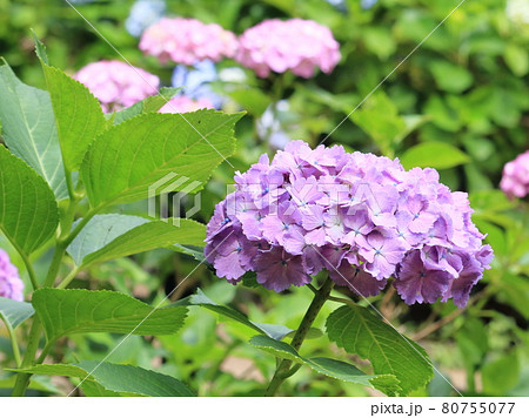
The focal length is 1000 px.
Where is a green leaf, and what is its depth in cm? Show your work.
Pixel: (118, 377)
Opposite edges: (17, 370), (193, 393)
Span in pixels = sqrt((193 - 17)**2 + (393 - 370)**2) = 177 px
True span ~ 10.8 cm
Distance from the camera = focal length * true span / span in pixels = 1000 * 10.8 / 177 = 61.0 cm
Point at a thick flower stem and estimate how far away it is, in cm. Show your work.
Pixel: (300, 337)
Opposite edges: (270, 395), (329, 278)
Span in pixels = sqrt((329 - 270)**2 + (395 - 278)**2) = 131 px
True span ~ 8.1 cm
Distance from the camera = focal length * true span / span in pixels = 1000 * 8.1 / 131 = 61.8 cm
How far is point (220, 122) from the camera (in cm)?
61.1
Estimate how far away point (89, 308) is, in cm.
61.8
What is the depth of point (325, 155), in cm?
62.4
